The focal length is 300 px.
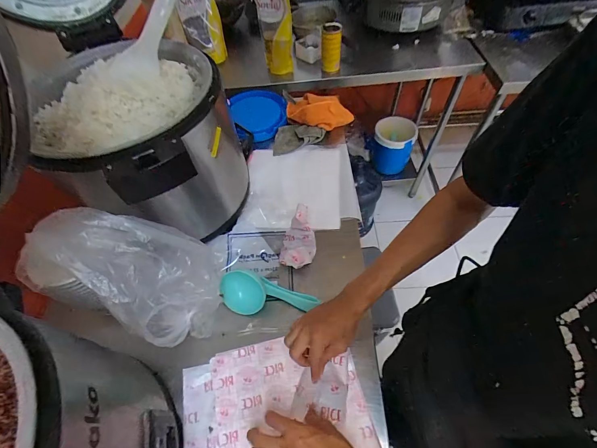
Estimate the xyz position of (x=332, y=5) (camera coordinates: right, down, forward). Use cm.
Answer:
(15.2, -96.1, 130.4)

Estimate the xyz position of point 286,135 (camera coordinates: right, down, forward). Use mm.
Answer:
(-37, -264, 883)

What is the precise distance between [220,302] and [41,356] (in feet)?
1.129

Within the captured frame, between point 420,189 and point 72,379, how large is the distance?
1695 millimetres

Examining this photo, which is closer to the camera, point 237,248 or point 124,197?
point 124,197

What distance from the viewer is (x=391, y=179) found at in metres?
1.676

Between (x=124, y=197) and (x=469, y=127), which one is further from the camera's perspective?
(x=469, y=127)

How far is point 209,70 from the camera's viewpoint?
548 millimetres

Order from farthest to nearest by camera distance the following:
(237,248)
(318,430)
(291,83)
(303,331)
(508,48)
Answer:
(508,48)
(291,83)
(237,248)
(303,331)
(318,430)

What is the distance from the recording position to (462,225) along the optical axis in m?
0.417

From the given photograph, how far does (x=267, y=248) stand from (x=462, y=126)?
74.35 inches

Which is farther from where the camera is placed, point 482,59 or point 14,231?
point 482,59

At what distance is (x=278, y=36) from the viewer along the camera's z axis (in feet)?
3.187

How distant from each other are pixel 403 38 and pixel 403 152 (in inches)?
22.56

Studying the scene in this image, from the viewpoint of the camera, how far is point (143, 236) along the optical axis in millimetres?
451

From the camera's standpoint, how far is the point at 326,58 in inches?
41.35

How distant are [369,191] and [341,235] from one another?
0.736m

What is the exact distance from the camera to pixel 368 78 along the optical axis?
1.088 meters

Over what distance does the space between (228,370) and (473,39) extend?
4.887 ft

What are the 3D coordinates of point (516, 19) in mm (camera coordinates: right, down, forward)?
(874, -821, 1187)

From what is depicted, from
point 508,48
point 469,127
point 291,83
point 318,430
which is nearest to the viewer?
point 318,430

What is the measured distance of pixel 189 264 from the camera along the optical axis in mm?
477

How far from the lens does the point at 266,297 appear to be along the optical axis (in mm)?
616
